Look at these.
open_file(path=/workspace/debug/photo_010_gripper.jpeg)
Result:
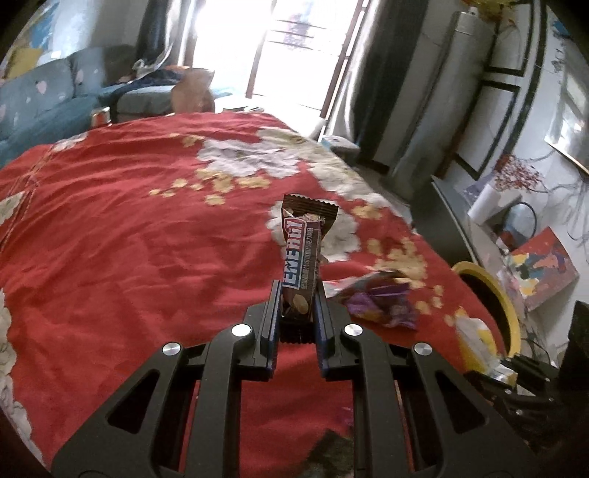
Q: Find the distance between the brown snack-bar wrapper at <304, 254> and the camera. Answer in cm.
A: ~11.1 centimeters
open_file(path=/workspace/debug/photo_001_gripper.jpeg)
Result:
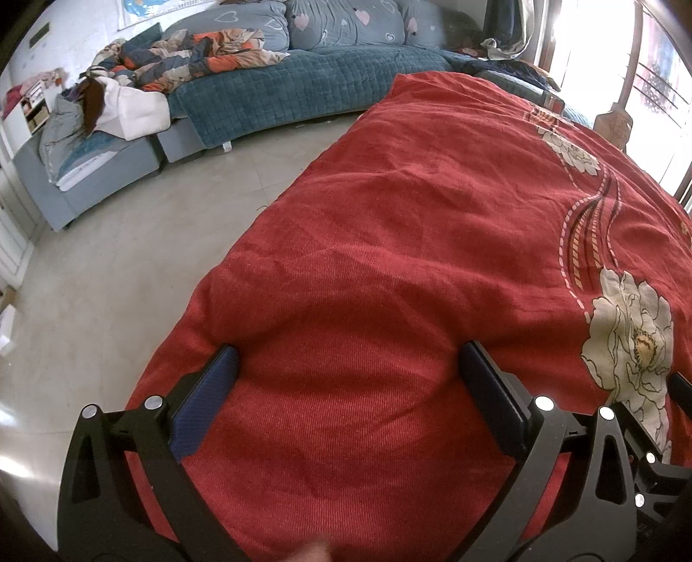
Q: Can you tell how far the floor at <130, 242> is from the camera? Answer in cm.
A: ~82.8 centimeters
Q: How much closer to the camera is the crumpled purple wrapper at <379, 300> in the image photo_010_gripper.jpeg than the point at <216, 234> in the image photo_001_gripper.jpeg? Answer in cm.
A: 64.8 centimeters
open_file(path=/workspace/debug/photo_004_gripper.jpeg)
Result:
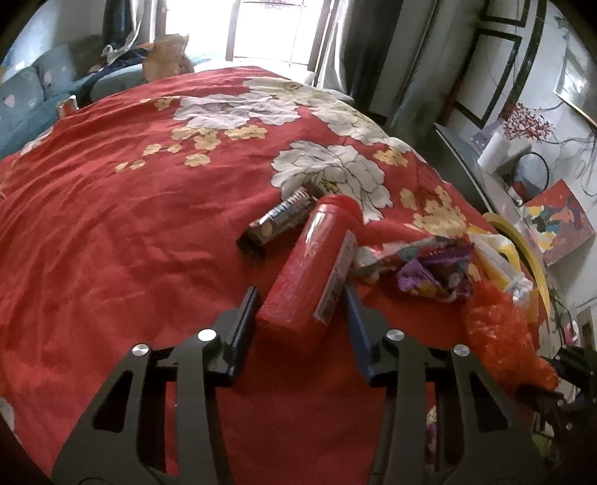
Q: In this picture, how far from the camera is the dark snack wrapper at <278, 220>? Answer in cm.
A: ~13.8 centimeters
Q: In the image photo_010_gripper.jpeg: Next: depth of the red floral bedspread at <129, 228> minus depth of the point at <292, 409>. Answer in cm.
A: ~6.1 centimeters
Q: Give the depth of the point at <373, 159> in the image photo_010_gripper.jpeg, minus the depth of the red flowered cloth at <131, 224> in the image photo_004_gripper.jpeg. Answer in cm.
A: 183.3 centimeters
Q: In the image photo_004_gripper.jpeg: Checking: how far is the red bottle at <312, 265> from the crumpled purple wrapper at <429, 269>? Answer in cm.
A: ~7.6 centimeters
